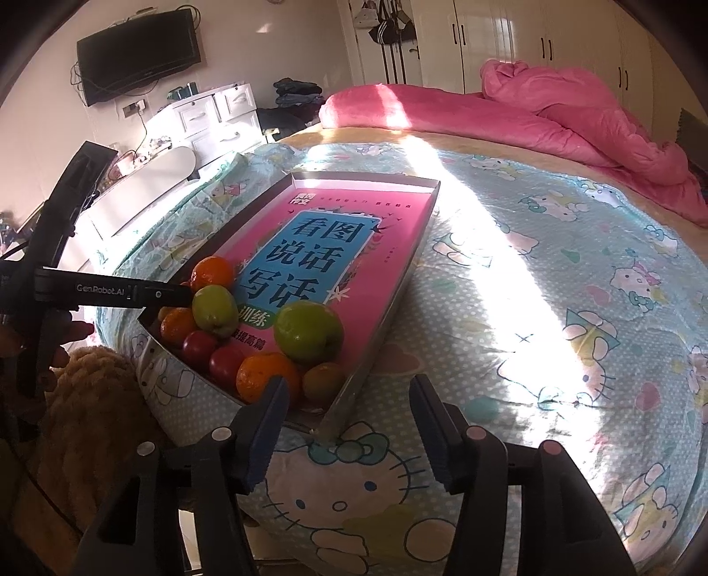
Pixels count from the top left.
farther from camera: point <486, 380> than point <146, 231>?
no
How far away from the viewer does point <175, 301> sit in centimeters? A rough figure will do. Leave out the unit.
21
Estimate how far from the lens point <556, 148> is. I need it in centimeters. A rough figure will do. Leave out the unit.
47
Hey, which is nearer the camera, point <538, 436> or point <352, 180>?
point <538, 436>
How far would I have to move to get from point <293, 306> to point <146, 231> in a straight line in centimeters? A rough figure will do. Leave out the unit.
48
